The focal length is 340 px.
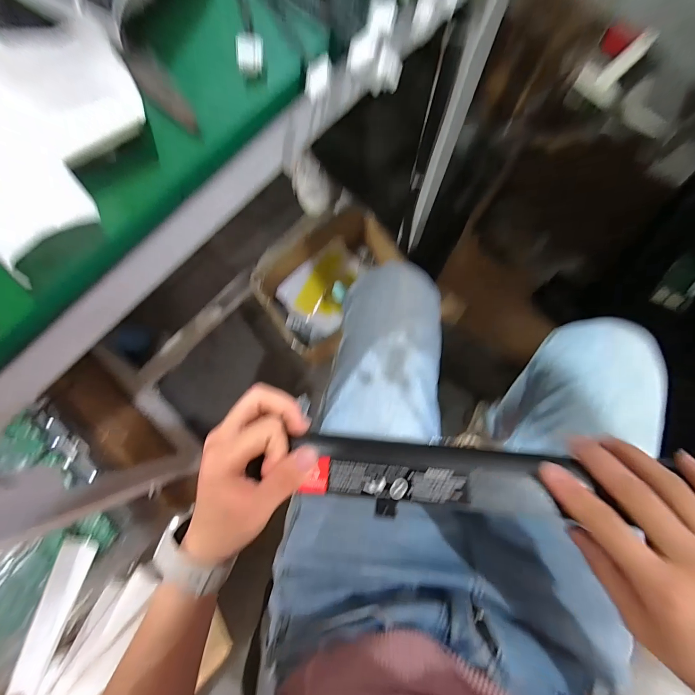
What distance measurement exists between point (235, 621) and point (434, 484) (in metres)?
0.57

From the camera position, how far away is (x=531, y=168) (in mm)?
894

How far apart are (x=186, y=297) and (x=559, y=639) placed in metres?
1.19

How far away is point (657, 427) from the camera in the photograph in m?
0.38

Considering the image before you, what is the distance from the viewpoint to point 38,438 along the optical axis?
2.168ft

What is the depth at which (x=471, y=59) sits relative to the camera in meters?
0.37

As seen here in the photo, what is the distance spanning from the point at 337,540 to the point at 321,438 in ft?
0.34

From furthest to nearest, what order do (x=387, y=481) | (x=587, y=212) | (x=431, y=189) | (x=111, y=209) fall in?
(x=587, y=212) → (x=431, y=189) → (x=387, y=481) → (x=111, y=209)

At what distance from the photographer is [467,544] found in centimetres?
35.5

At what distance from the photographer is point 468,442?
44.4 centimetres

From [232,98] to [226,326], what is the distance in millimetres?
833

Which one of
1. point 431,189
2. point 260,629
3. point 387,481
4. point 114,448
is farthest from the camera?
point 114,448

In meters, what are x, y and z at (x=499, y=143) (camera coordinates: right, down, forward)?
(0.406, -0.548, 0.921)

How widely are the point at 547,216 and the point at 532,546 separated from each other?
85.5 cm

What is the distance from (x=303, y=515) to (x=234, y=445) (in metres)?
0.20

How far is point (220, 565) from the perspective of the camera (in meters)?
0.24

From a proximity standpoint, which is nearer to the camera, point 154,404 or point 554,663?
point 554,663

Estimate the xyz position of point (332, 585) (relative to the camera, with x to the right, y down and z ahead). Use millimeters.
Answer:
(-15, 233, 337)

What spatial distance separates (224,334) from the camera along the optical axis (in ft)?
3.25

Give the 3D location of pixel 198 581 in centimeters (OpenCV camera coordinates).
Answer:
(-10.4, 16.4, 24.0)

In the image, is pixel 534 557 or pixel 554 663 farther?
pixel 534 557

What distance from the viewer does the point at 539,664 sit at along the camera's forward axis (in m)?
0.29

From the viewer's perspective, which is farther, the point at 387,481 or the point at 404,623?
the point at 404,623
